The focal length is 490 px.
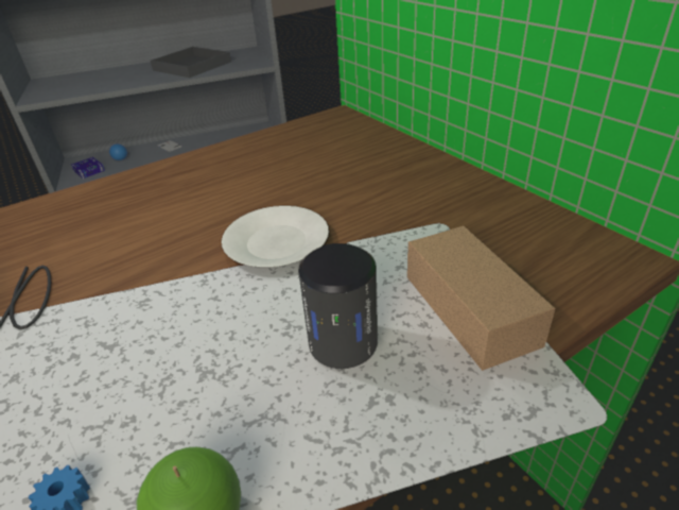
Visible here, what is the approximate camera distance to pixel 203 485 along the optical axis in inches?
13.58

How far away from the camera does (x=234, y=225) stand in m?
0.702

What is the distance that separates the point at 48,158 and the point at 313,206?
1.231 metres

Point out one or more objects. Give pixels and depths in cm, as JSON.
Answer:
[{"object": "box", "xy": [479, 296], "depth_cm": 49.5}, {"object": "plate", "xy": [274, 236], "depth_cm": 69.5}, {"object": "can", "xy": [340, 304], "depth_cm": 44.5}, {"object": "gear", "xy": [61, 490], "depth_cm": 41.0}]

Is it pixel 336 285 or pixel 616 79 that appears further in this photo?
pixel 616 79

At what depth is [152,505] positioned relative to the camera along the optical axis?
338 millimetres

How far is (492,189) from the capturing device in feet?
2.531

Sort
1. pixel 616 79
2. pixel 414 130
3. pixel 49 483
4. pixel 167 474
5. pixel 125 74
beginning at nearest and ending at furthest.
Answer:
pixel 167 474
pixel 49 483
pixel 616 79
pixel 414 130
pixel 125 74

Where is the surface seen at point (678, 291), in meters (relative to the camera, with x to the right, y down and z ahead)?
(0.428, 0.046, 0.623)

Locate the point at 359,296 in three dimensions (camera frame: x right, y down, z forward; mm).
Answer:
(18, 38, 447)

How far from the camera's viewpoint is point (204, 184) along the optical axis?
841mm

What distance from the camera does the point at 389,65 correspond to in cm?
92.4

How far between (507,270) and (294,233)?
30.2cm

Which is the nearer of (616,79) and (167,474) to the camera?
(167,474)

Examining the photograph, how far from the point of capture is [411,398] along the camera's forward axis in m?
0.470

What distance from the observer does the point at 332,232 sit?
703 mm

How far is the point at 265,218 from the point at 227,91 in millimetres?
1278

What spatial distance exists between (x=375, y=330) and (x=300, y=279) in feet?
0.320
